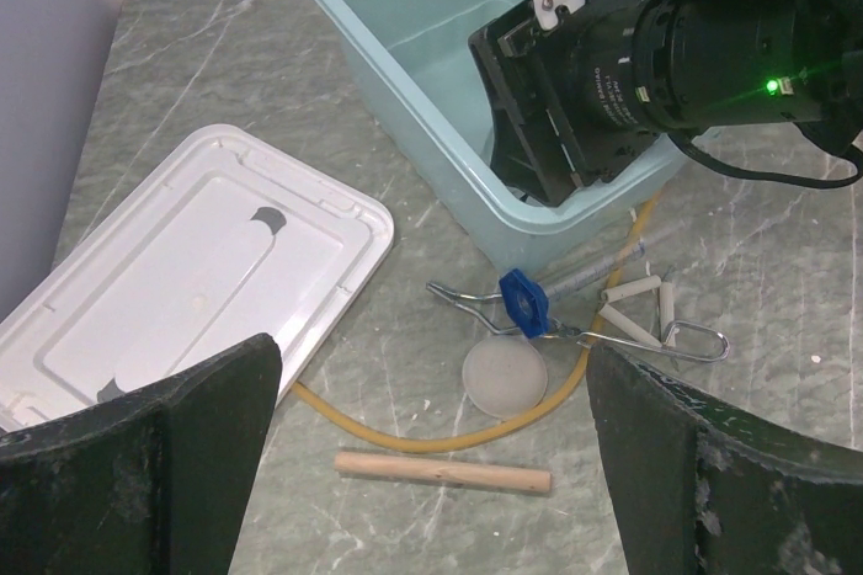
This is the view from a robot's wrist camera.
Prompt: left or right of the gripper, the white lid at (235, 254)?
Response: Left

Prompt: Quick one: fingertip distance to the wooden stick at (486, 475) (m)?
Response: 0.248 m

Prompt: How far does the arm still need to advance before the fingertips are even with the white lid at (235, 254) (m)?
Response: 0.218 m

